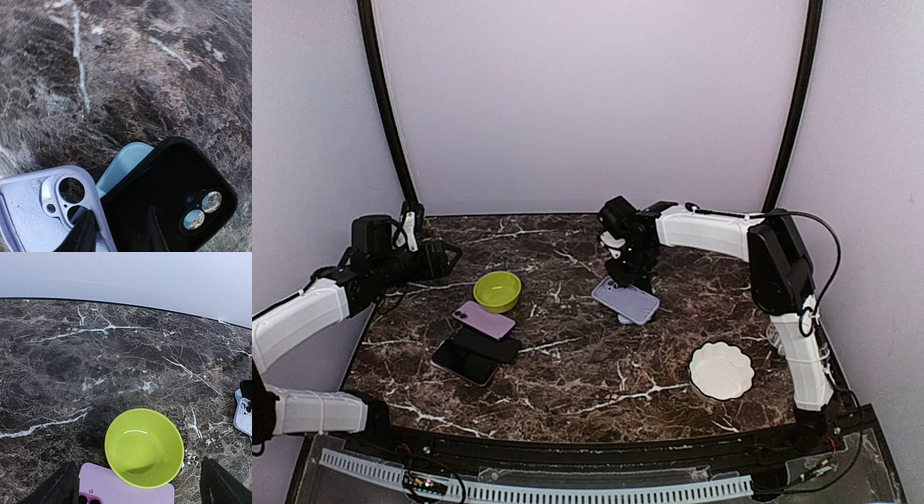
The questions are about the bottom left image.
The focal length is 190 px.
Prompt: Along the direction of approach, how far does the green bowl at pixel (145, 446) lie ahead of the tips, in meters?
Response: 0.146 meters

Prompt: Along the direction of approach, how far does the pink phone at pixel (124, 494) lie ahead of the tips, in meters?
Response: 0.075 meters

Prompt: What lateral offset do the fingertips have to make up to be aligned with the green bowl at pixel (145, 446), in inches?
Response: 0.4 inches right

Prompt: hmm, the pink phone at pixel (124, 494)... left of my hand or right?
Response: left

